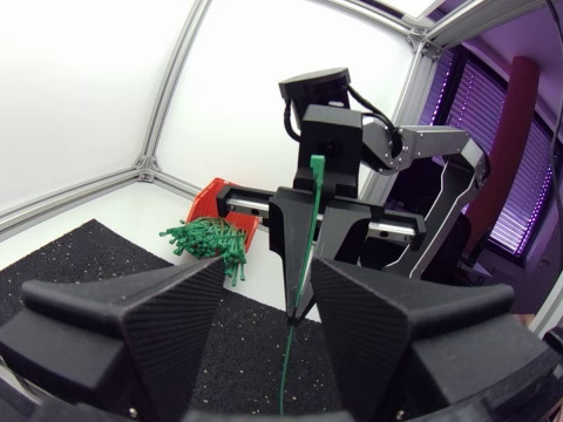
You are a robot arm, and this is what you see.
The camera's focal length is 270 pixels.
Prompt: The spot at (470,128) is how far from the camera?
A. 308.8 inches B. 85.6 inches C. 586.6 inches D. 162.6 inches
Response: B

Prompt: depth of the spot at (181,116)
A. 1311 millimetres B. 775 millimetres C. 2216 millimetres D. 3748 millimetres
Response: B

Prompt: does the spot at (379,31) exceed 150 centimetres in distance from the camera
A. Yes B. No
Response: B

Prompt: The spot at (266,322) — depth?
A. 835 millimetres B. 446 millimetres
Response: B

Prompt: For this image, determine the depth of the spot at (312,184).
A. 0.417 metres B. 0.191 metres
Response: B

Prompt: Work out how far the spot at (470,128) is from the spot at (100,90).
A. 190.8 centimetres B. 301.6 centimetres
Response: B

